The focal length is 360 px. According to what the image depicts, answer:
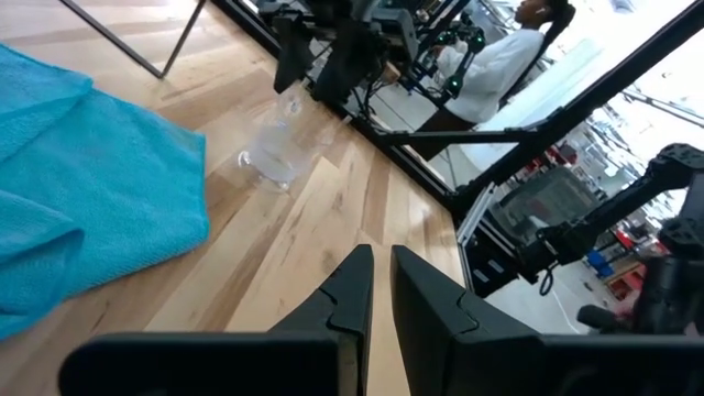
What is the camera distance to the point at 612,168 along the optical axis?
3959mm

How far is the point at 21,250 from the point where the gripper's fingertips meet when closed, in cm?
18.3

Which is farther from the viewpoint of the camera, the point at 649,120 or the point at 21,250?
the point at 649,120

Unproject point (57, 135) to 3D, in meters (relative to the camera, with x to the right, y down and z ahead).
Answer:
(-0.212, -0.047, 0.252)

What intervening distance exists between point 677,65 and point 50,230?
5148 millimetres

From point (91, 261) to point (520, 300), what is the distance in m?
3.203

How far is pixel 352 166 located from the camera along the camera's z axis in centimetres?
59.2

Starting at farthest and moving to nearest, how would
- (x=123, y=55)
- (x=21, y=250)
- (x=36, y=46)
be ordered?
1. (x=123, y=55)
2. (x=36, y=46)
3. (x=21, y=250)

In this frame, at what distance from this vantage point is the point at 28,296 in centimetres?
17.2

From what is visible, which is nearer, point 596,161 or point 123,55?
point 123,55

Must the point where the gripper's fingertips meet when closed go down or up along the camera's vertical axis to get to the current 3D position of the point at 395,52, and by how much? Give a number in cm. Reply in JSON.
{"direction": "up", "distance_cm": 17.2}

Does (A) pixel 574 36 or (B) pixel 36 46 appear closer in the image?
(B) pixel 36 46

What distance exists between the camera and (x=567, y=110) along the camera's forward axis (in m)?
0.649

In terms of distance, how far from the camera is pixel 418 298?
7.5cm

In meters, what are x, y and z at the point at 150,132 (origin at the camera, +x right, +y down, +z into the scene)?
(-0.185, -0.062, 0.320)

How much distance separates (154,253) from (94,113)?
140 millimetres

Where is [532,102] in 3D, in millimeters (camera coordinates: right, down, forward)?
(1997, -1099, 3961)

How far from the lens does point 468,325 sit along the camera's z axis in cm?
6.1

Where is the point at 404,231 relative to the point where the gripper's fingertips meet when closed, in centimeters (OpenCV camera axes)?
(6.8, 2.9, 45.2)

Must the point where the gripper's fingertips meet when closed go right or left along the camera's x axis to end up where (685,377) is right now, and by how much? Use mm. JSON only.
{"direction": "right", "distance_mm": 24}

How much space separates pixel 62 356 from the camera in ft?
0.589

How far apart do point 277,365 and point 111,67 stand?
1.392 feet

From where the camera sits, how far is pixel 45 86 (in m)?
0.271

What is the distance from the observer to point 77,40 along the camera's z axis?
0.348 metres

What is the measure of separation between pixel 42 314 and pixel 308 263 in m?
0.212

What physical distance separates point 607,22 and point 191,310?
15.904ft

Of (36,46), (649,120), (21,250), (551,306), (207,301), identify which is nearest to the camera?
(21,250)
